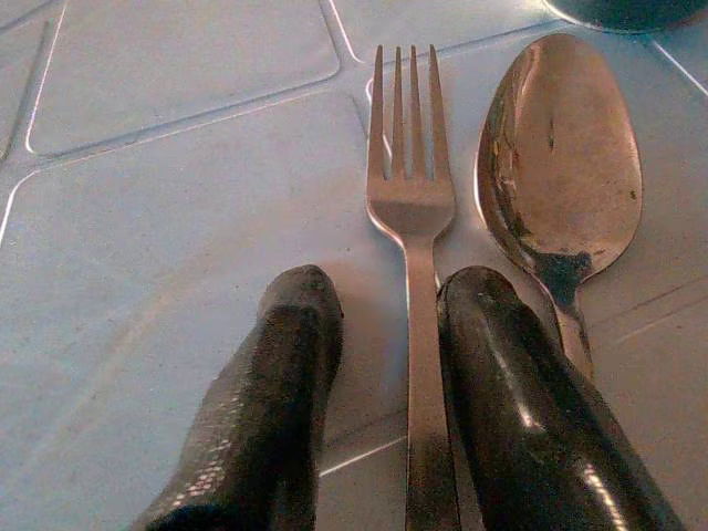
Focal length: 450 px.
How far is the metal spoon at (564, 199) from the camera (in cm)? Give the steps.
Actual size: about 4.0 cm
Opposite edges: (478, 199), (642, 199)
Size in pixels = 642 - 478 = 164 px
Distance = focal length * actual size / size in pixels = 450 * 4.0 / 164 = 11.0 cm
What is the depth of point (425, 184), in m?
0.116
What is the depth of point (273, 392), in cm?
6.2
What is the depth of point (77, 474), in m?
0.086
